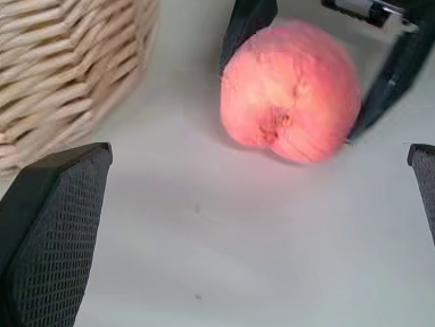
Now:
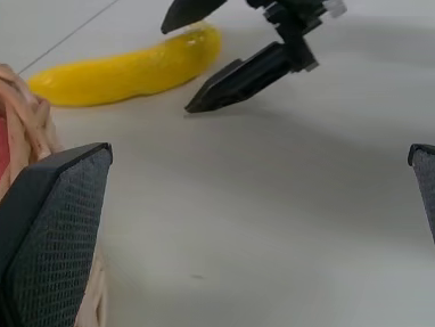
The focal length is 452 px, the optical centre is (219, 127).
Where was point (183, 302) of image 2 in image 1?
[209, 4]
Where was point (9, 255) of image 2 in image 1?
on the gripper
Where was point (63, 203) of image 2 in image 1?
on the gripper
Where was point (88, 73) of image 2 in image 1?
out of view
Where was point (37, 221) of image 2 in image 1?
on the gripper
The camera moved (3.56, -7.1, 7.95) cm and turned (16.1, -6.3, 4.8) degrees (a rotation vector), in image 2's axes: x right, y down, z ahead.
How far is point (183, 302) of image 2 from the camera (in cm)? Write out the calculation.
Match in image 1: (209, 4)
Lens distortion: small
Without the rotation = (209, 4) rotated by (-16.1, 6.3, -4.8) degrees = (254, 133)
Disparity in y = 133 - 302 = -169 px
Pixels from centre = 133 - 127 = 6 px
Depth = (focal length × move down - pixels from centre × move ahead) / disparity = (452 × (-7.1) - 6 × 7.95) / (-169) = (-3209.2 - 47.7) / (-169) = -3256.9 / (-169) = 19.3 cm
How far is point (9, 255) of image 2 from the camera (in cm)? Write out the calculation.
Match in image 1: it moves with the camera, so can't triangulate
Estimated depth ≈ 6.0 cm
